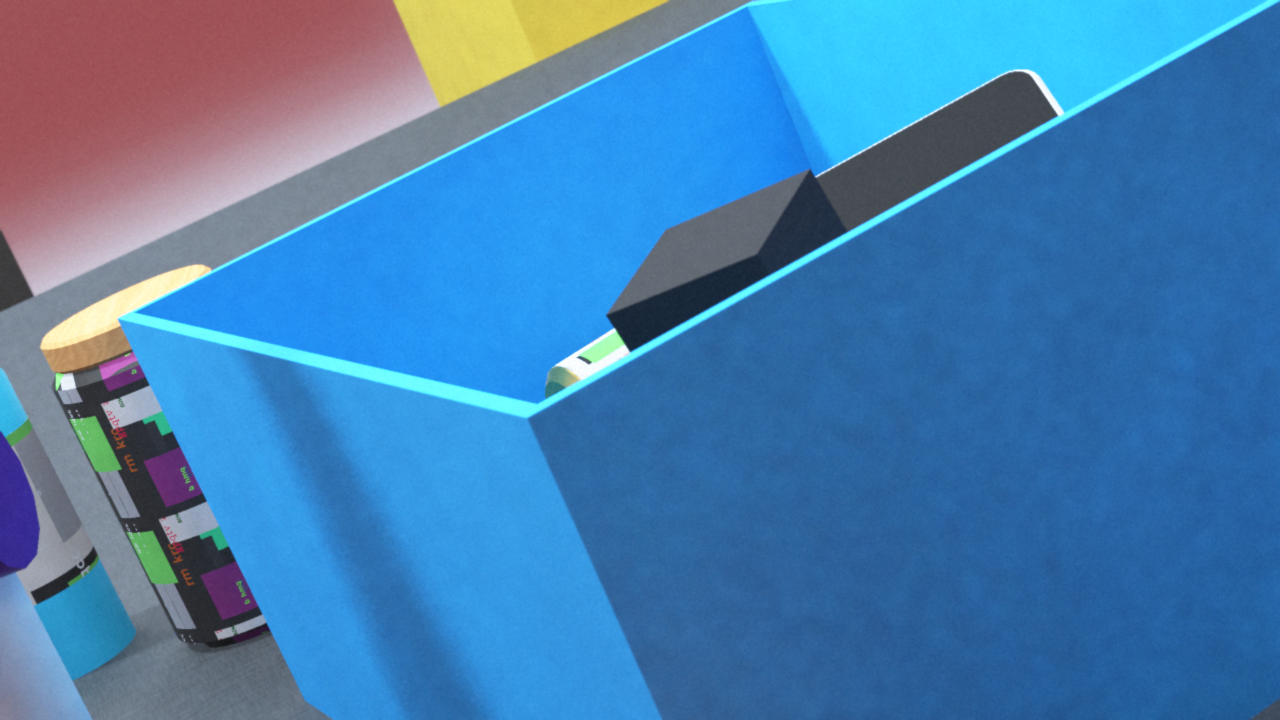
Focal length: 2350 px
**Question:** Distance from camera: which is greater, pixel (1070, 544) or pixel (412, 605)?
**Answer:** pixel (412, 605)

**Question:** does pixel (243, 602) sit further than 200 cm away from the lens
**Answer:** No

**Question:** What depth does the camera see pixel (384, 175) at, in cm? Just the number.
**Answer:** 214.3

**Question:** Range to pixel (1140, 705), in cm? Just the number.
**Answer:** 60.9

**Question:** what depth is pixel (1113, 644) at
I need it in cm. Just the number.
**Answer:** 60.4

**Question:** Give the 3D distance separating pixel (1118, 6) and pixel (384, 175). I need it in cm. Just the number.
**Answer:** 142.7

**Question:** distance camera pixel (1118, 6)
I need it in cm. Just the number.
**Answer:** 77.2

